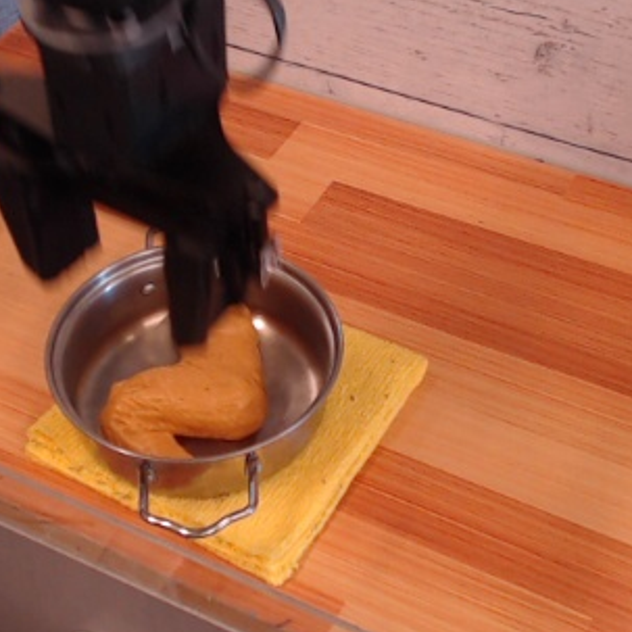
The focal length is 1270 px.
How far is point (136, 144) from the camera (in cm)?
33.6
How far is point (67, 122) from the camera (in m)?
0.340
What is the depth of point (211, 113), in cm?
35.6
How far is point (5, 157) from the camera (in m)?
0.365
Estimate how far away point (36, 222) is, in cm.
38.1
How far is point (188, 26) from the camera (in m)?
0.334
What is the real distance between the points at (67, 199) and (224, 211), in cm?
6.9
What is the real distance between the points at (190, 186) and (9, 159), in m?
0.063
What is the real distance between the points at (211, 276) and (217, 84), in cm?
5.6
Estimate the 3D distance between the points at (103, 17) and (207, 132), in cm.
5.3
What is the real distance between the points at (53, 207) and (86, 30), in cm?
9.1
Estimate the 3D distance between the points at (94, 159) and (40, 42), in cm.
4.1
